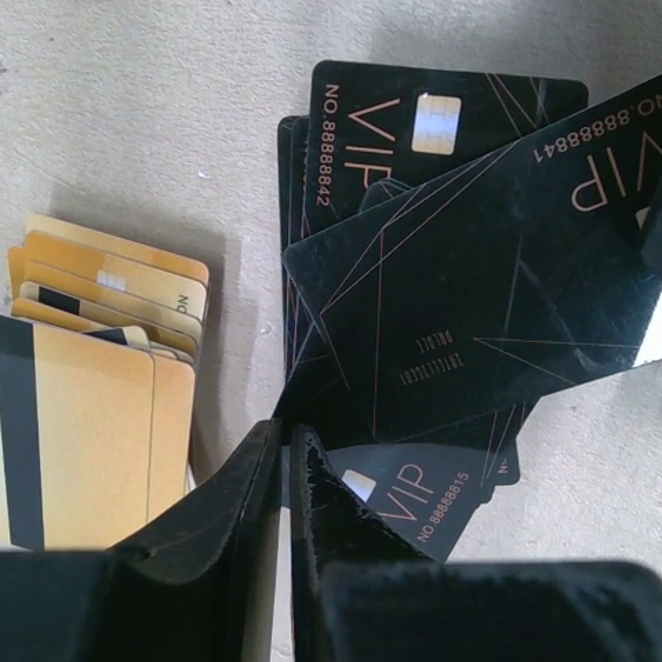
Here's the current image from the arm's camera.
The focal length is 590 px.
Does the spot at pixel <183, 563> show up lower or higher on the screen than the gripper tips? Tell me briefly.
In the 2D image, the spot at pixel <183, 563> appears lower than the gripper tips.
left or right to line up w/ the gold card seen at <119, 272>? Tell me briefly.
Left, I think.
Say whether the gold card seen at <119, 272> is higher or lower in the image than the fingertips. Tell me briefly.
In the image, the gold card seen at <119, 272> appears higher than the fingertips.
